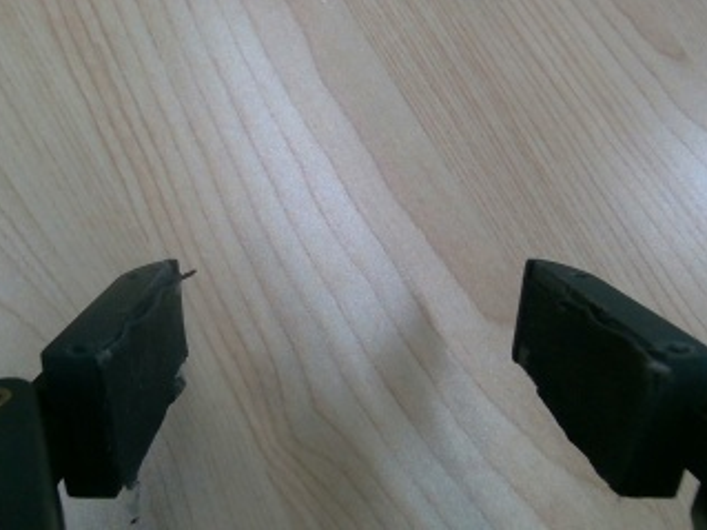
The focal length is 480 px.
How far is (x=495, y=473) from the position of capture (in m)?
0.132

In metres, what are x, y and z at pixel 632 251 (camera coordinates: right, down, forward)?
(0.084, -0.004, 0.154)

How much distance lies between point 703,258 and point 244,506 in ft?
0.504

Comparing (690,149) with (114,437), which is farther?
(690,149)

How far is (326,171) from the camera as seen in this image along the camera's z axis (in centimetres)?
14.0

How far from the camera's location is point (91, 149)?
128 mm

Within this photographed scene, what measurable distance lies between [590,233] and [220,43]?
0.126 meters

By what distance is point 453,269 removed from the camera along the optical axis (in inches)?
5.57

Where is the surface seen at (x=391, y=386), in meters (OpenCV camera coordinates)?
(0.010, 0.033, 0.131)

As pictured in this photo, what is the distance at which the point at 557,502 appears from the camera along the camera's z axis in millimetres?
134

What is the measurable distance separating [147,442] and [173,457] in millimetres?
47

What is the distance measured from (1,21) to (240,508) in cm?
15.2

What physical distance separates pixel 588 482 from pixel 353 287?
0.272 ft

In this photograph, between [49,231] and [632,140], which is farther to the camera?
[632,140]

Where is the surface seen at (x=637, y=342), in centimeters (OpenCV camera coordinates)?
(3.9, 1.1, 7.0)

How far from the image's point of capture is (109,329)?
0.067 meters

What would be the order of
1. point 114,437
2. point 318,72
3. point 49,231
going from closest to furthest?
point 114,437
point 49,231
point 318,72

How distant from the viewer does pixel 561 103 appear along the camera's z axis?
16.0cm

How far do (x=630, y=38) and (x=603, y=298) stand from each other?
13.3cm

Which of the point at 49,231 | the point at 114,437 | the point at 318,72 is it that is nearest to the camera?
the point at 114,437

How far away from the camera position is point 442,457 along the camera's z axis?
13.0cm

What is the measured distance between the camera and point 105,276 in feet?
0.402

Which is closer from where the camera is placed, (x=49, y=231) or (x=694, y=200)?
(x=49, y=231)
